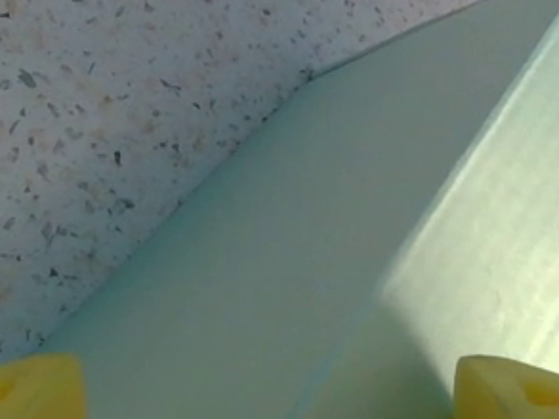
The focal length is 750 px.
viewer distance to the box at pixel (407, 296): 9.7 centimetres
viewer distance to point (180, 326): 12.6 centimetres
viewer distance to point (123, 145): 18.7 centimetres
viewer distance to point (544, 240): 11.3 centimetres
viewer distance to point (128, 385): 11.8 centimetres
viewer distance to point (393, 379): 9.2 centimetres
